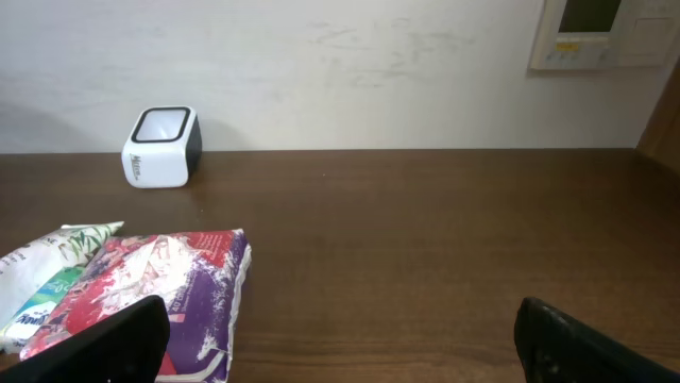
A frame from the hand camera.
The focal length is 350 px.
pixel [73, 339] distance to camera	7 centimetres
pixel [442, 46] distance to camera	55 centimetres
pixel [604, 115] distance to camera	61 centimetres
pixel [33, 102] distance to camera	59 centimetres
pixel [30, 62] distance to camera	55 centimetres
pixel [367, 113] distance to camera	60 centimetres
